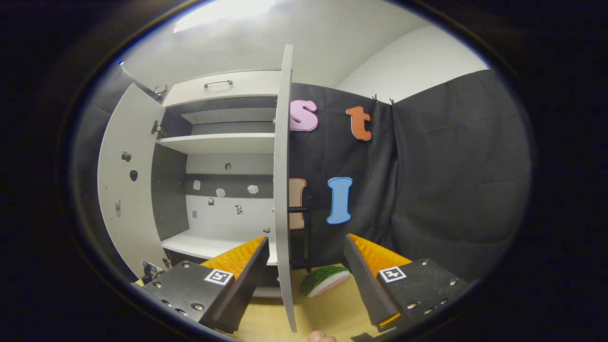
**Question:** Depth reading at the spot at [380, 261]? (Unit: cm)
**Answer:** 8.6 cm

**Question:** Can you tell how far the spot at [225, 138] is from the camera? (Unit: cm)
**Answer:** 44.1 cm

**Question:** depth from camera for the spot at [349, 105]
(Unit: cm)
**Answer:** 91.7 cm

